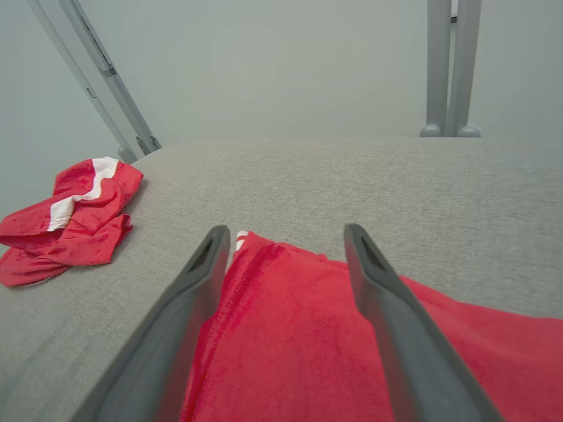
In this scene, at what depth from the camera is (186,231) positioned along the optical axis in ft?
1.001

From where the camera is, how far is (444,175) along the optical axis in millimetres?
269

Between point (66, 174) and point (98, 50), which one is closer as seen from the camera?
point (66, 174)

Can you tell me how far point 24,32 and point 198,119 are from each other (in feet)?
1.744

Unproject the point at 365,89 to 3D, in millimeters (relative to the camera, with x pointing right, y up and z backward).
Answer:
(185, 268, -635)

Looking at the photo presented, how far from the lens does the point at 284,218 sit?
0.902ft

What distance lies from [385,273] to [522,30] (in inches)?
23.15

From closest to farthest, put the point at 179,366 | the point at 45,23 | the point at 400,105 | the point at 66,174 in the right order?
the point at 179,366
the point at 66,174
the point at 400,105
the point at 45,23

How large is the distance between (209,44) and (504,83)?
67.1 cm

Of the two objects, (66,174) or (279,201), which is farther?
(66,174)

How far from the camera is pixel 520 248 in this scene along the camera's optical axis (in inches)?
7.42

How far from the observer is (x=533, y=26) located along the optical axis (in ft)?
1.424

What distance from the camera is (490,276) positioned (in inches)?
7.06

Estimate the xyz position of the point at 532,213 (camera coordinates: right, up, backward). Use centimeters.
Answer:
(18.3, -0.2, -20.9)

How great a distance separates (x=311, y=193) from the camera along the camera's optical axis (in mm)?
297

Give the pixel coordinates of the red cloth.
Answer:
[299, 328]

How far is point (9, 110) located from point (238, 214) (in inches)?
35.99

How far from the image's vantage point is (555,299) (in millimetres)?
159
